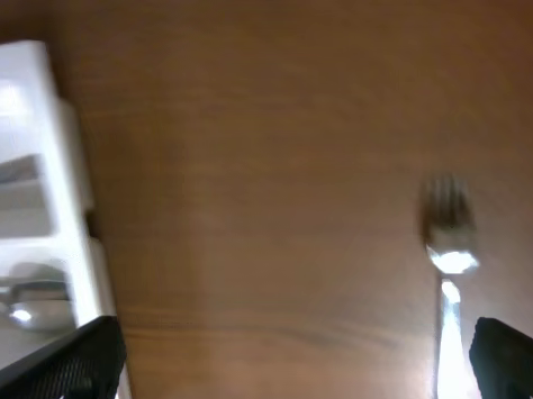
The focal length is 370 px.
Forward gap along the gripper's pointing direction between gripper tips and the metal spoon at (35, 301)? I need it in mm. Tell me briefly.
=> Estimated 166 millimeters.
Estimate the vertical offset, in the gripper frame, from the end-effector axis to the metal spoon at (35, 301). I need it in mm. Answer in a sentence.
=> It's 131 millimeters down in the gripper's frame.
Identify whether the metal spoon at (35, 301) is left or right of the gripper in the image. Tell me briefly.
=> The metal spoon at (35, 301)? left.
